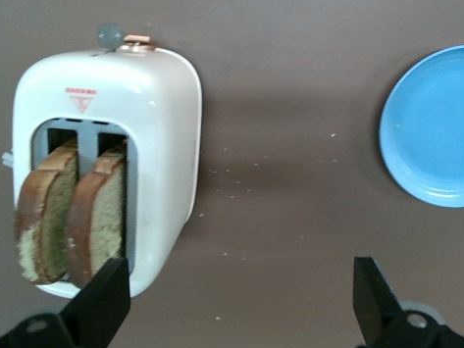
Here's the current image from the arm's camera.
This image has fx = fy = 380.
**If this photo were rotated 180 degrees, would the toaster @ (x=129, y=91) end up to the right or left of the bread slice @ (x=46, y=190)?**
left

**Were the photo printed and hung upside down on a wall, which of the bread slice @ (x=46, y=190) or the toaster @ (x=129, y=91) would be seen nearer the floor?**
the toaster

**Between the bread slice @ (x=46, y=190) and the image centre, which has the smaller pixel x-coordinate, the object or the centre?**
the object

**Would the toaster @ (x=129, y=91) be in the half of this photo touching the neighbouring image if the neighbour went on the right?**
no

